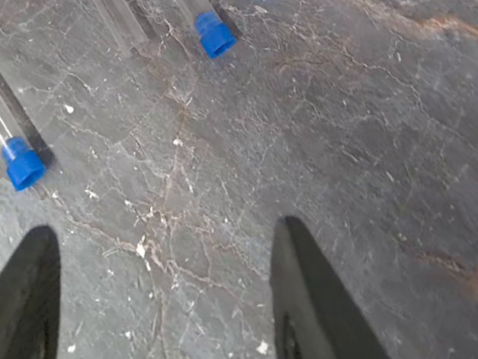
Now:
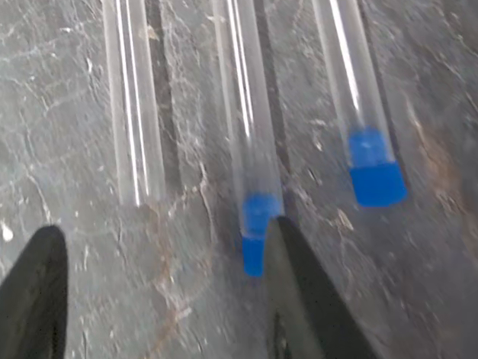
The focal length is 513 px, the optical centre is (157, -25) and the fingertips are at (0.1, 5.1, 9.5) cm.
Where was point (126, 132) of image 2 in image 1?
[115, 24]
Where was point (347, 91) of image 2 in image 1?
out of view
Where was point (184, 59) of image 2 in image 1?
out of view
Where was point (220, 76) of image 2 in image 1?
out of view
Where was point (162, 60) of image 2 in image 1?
out of view
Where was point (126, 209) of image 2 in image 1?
[132, 64]
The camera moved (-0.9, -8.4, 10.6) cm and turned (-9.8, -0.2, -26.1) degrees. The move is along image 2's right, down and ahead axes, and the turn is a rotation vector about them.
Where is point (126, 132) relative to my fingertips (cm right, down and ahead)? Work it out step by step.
Same point in image 1: (115, 24)
Lens distortion: small
Corrected for the turn = (115, 24) rotated by (9.8, 0.2, 26.1) degrees = (119, -84)
Shift in y = -84 − 132 = -216 px
Pixels from centre = -84 − (-25) = -59 px
Depth = (focal length × move down − pixels from centre × move ahead) / shift = (513 × (-8.4) − (-59) × 10.6) / (-216) = (-4309.2 − (-625.4)) / (-216) = -3683.8 / (-216) = 17.1 cm
Right of the camera ≈ -1.0 cm
Down from the camera ≈ 4.9 cm
From the fingertips = (right, down, depth) − fingertips = (-1.0, 4.9, 17.1) − (0.1, 5.1, 9.5) = (-1.1, -0.2, 7.6) cm
Between the fingers? no
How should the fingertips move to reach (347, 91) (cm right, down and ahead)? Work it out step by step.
Same point in image 1: out of view, so can't triangulate
Estimated depth ≈ 17.5 cm
Right of the camera ≈ 6.5 cm
Down from the camera ≈ 3.7 cm
From the fingertips = (right, down, depth) − fingertips = (6.5, 3.7, 17.5) − (0.1, 5.1, 9.5) = (6.4, -1.4, 8.0) cm
Between the fingers? no
